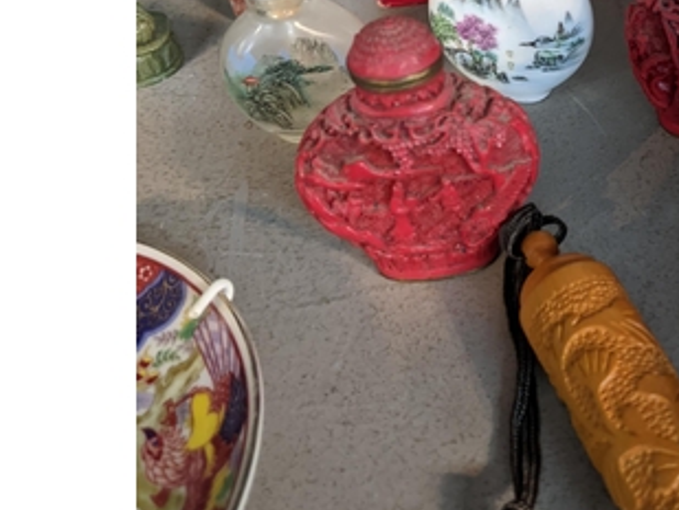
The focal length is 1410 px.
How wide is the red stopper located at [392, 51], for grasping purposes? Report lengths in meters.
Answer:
0.025 m
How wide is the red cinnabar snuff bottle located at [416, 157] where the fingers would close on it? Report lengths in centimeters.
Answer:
6.9 cm
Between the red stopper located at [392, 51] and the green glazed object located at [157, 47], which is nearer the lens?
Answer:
The red stopper
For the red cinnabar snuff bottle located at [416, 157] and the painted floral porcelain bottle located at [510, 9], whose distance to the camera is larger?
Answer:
The painted floral porcelain bottle
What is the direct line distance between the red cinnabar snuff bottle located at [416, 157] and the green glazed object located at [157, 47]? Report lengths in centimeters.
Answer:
16.3 cm
